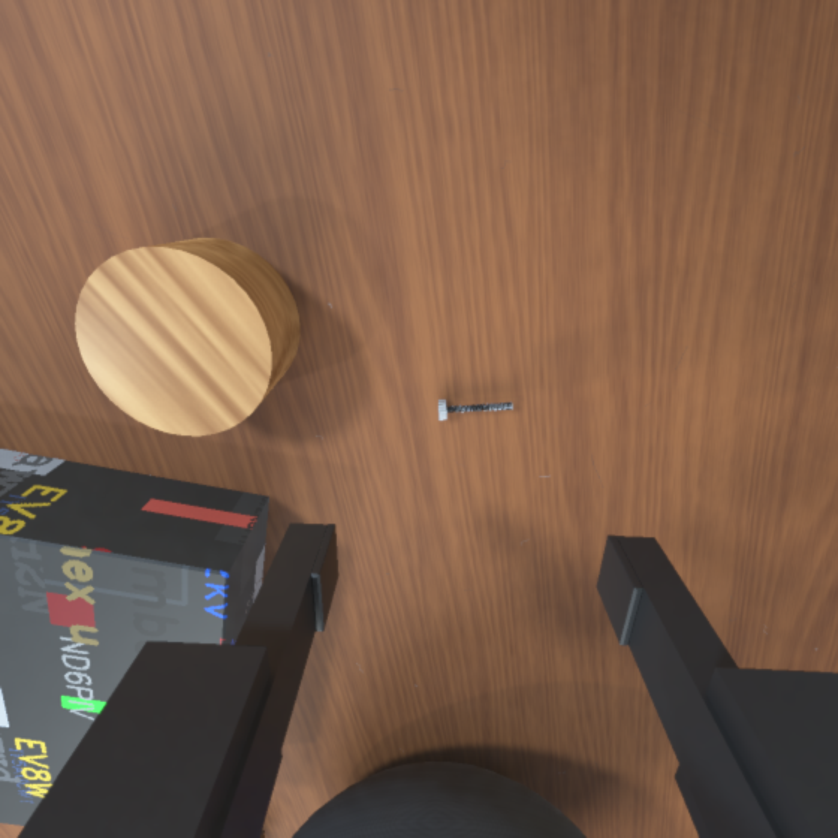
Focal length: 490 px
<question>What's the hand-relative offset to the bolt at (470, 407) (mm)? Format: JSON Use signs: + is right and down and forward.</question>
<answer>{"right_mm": 4, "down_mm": -10, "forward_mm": 66}</answer>
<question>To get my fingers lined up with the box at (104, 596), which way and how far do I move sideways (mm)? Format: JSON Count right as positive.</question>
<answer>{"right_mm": -113}</answer>
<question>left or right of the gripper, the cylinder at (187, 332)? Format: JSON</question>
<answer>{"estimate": "left"}</answer>
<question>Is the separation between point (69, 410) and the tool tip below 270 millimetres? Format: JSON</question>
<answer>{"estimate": true}</answer>
